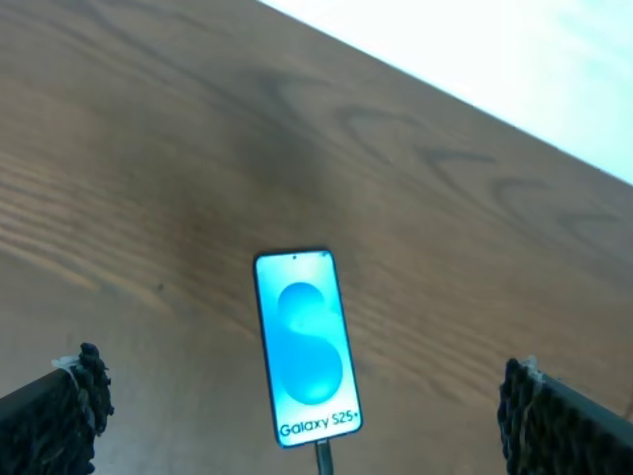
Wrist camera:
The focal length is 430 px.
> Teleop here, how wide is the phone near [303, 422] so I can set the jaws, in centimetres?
Roughly 7 cm
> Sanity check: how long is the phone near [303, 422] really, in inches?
Roughly 6 in
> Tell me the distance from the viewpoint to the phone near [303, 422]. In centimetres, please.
Roughly 34 cm
